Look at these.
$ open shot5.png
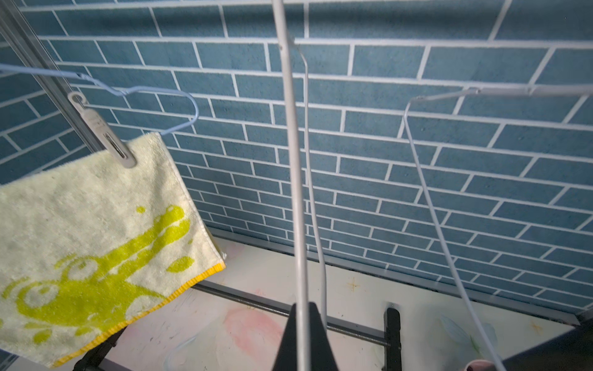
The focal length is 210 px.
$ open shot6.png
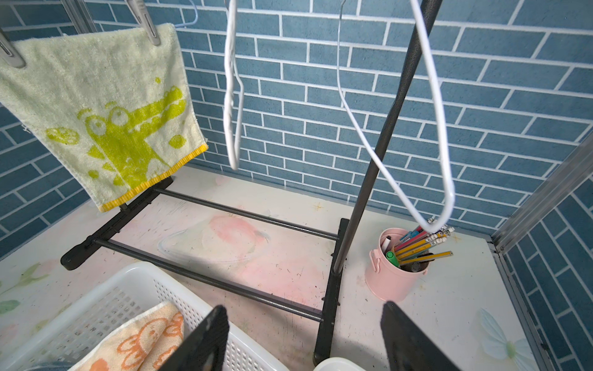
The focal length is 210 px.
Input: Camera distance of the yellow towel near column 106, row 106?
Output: 34.7 cm
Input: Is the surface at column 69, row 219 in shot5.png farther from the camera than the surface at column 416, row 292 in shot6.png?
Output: nope
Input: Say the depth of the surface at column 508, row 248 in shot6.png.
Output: 54.5 cm
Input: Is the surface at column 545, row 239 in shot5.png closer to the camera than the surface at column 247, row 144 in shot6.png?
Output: yep
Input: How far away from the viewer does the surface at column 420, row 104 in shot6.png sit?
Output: 45.5 cm
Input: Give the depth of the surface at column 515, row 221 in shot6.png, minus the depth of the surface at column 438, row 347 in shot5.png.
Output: 10.1 cm
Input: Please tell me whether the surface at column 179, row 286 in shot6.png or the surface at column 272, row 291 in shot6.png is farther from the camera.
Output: the surface at column 272, row 291 in shot6.png
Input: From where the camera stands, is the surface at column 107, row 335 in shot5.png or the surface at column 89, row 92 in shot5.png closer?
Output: the surface at column 107, row 335 in shot5.png
